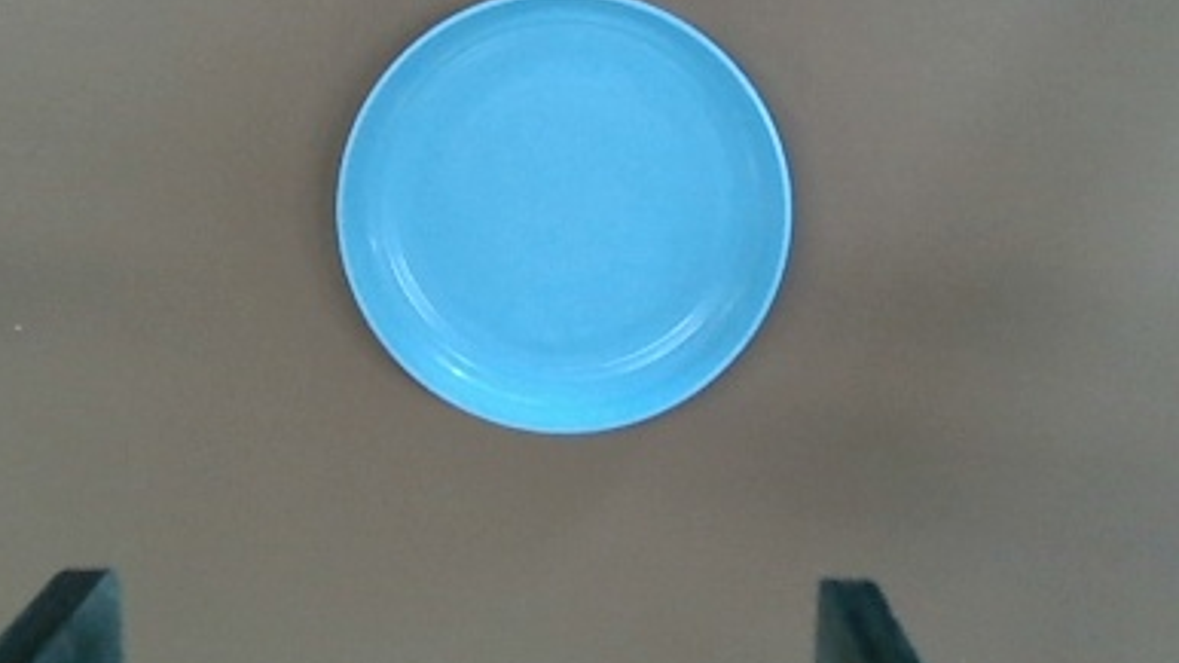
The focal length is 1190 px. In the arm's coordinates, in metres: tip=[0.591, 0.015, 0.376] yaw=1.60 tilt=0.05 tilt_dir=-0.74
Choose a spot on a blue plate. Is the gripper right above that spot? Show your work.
Blue plate: pixel (566, 200)
Going straight down, the gripper lands at: (551, 184)
Gap right in the picture ≈ 0.006 m
Gap up in the picture ≈ -0.007 m
Picture right, in the arm's axes = (cos(yaw), sin(yaw)) = (cos(1.60), sin(1.60)) = (-0.029, 1.000)
Picture up, in the arm's axes = (-sin(yaw), cos(yaw)) = (-1.000, -0.029)
Move = gap right × picture right + gap up × picture up = 0.006 × (-0.029, 1.000) + (-0.007) × (-1.000, -0.029) = (0.007, 0.006) m
Target = tip + move = (0.591, 0.015) + (0.007, 0.006) = (0.598, 0.021) m
Distance to move = √(0.007² + 0.006²) = 0.009 m
Lined up (within 0.02 m)? 0.009 < 0.02, so yes
